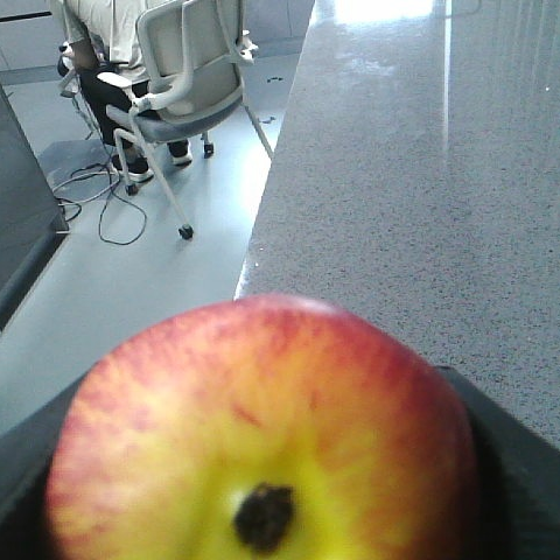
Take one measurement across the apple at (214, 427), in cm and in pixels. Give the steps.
Actual size ≈ 6.1 cm
Endpoints: (63, 427), (470, 427)
Size in the image = 470 - 63 = 407 px
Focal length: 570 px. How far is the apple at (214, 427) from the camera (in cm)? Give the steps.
Depth = focal length × actual size / size in the image = 570 × 6.1 / 407 = 8.5 cm
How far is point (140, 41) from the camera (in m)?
1.832
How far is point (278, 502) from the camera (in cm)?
7.5
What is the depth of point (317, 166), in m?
0.927
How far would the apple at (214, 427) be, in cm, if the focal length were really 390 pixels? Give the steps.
Depth = focal length × actual size / size in the image = 390 × 6.1 / 407 = 5.8 cm
